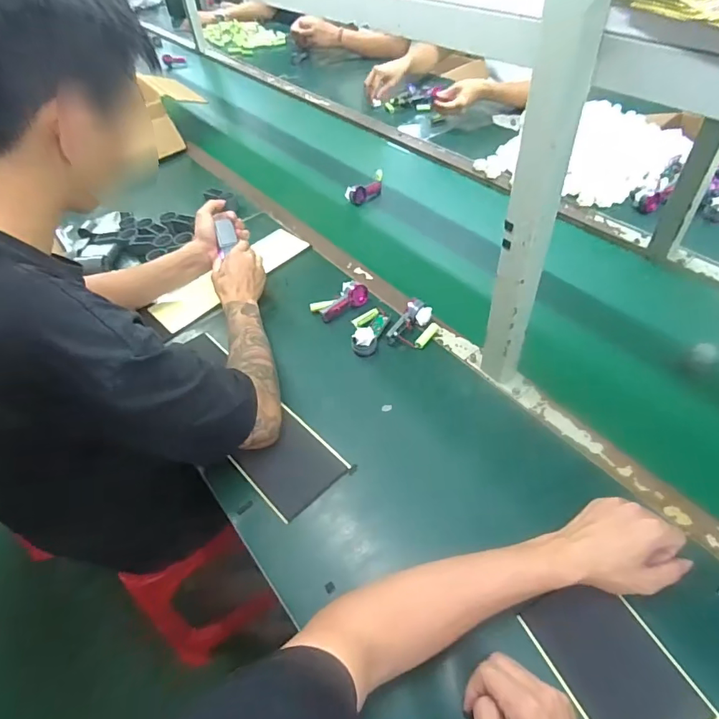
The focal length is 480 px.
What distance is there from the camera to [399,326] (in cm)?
77.4

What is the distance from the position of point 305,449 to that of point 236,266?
1.125 ft

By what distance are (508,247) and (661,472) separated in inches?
24.42

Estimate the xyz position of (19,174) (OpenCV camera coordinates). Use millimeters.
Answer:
(-346, -188, 484)

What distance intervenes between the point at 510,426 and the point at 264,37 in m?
2.175

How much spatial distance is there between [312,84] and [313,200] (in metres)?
1.143

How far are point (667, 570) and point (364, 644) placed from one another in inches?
13.27

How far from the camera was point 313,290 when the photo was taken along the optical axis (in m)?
0.899

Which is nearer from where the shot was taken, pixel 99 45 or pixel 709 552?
pixel 99 45

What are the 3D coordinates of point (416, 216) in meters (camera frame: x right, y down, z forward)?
(0.127, -0.320, 1.065)

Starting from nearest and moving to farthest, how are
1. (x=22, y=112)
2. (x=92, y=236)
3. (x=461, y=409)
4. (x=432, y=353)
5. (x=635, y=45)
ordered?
(x=635, y=45), (x=22, y=112), (x=461, y=409), (x=432, y=353), (x=92, y=236)

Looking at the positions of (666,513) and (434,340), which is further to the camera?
(434,340)

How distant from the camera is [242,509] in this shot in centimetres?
62.0

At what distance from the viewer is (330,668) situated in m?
0.351

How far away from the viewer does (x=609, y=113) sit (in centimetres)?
123.2

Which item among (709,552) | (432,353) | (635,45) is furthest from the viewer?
(432,353)

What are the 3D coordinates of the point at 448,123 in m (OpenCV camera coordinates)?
(0.262, -0.698, 1.406)

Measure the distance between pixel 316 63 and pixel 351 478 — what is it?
1.916 m

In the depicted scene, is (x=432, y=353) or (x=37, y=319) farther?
(x=432, y=353)

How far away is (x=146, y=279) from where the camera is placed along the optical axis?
0.858 m

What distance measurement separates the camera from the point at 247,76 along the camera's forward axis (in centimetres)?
181.6

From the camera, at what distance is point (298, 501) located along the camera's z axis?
0.614 meters

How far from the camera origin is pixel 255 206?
1.102 metres
